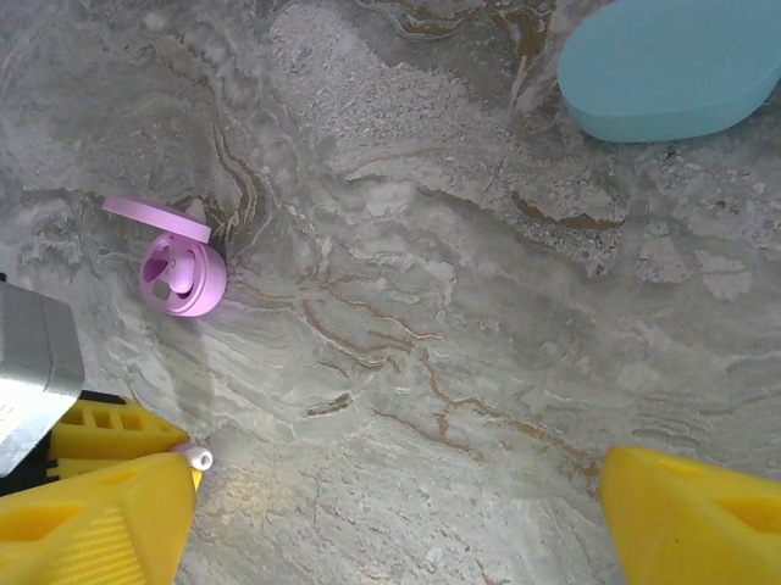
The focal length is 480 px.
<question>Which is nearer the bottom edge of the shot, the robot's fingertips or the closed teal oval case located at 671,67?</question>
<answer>the robot's fingertips</answer>
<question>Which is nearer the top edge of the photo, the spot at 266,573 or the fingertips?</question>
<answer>the fingertips</answer>
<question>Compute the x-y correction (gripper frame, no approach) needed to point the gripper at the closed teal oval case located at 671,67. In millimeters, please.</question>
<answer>right 78, up 73</answer>
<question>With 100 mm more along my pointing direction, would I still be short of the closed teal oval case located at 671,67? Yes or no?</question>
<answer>no</answer>
